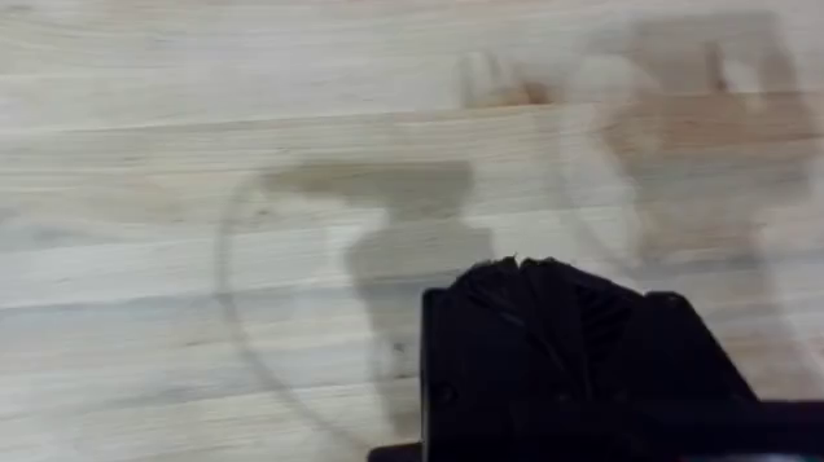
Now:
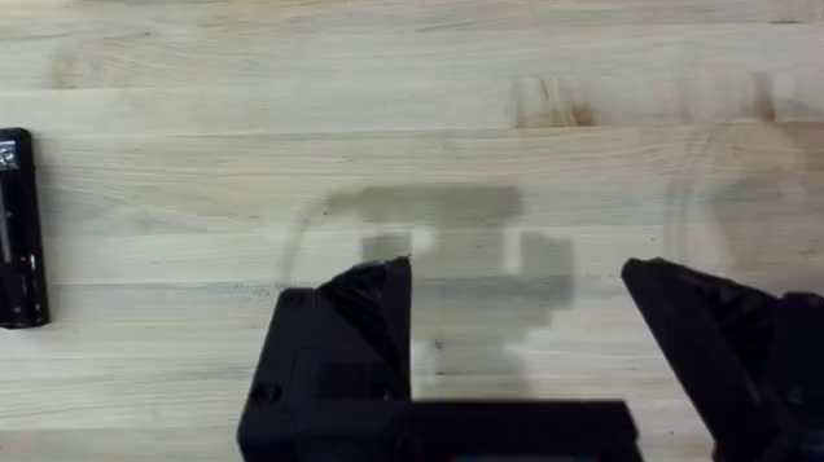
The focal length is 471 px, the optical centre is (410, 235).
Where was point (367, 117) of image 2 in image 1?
[300, 101]
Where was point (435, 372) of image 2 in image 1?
[396, 375]
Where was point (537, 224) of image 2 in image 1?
[493, 211]
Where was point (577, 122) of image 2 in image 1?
[529, 100]
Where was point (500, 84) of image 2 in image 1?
[447, 60]
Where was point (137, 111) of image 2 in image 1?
[22, 104]
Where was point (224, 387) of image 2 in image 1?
[161, 414]
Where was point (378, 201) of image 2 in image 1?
[320, 195]
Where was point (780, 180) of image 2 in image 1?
[733, 153]
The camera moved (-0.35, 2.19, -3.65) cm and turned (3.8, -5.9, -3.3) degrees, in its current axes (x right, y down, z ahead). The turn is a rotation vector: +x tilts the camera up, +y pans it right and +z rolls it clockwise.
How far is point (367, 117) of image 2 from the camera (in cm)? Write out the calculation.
In image 1: (300, 101)
Lens distortion: small
With the camera's turn undone = (300, 101) rotated by (-3.8, 5.9, 3.3) degrees = (358, 132)
Shift in y = 132 - 117 = 15 px
Pixels from centre = 132 - 235 = -103 px
Depth = (focal length * move down - pixels from centre * move ahead) / shift = (471 * 2.19 - (-103) * (-3.65)) / 15 = (1031.49 - 375.95) / 15 = 655.54 / 15 = 43.7 cm
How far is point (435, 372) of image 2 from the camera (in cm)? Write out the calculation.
In image 1: (396, 375)
Lens distortion: small
With the camera's turn undone = (396, 375) rotated by (-3.8, 5.9, 3.3) degrees = (436, 410)
Shift in y = 410 - 372 = 38 px
Pixels from centre = 410 - 235 = 175 px
Depth = (focal length * move down - pixels from centre * move ahead) / shift = (471 * 2.19 - 175 * (-3.65)) / 38 = (1031.49 - (-638.75)) / 38 = 1670.24 / 38 = 44.0 cm
